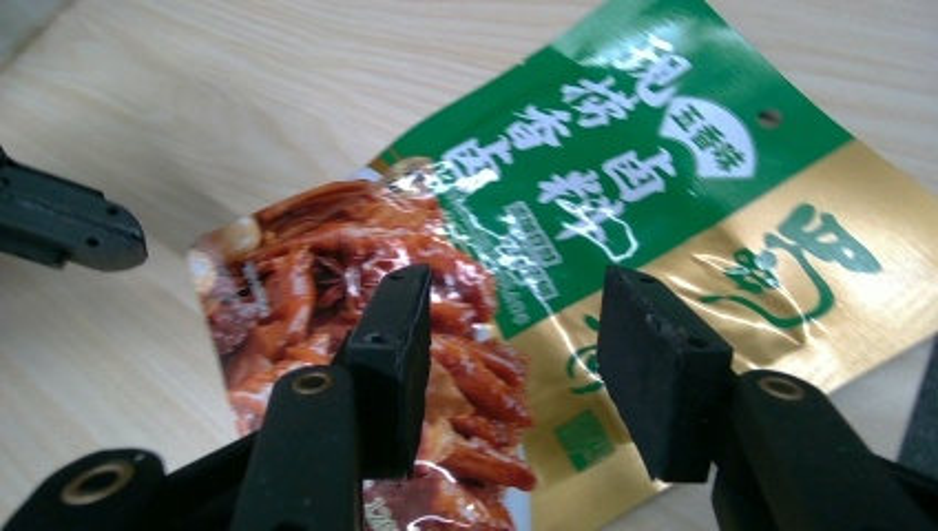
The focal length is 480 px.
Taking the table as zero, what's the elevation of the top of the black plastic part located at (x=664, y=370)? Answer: 6.7 cm
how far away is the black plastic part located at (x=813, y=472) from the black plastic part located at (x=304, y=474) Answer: 6.9 cm
